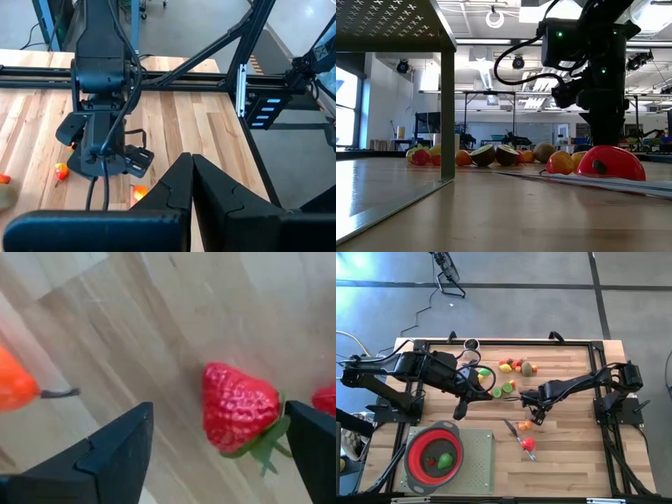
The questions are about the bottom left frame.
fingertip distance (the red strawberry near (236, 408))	0.007 metres
